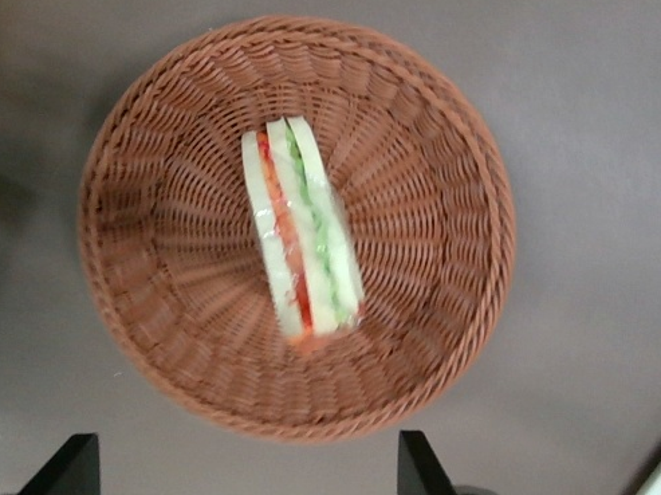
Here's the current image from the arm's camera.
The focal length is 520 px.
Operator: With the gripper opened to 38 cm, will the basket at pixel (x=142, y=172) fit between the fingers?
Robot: Yep.
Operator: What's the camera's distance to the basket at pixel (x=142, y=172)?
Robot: Approximately 0.367 m.
